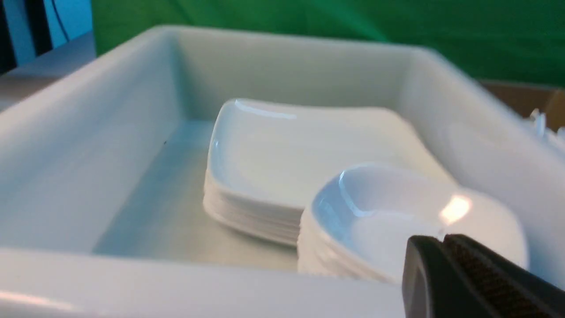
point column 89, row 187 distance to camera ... 363 mm
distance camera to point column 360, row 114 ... 536 mm
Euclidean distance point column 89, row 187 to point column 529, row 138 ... 372 mm
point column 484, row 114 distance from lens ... 371 mm
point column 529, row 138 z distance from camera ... 310 mm
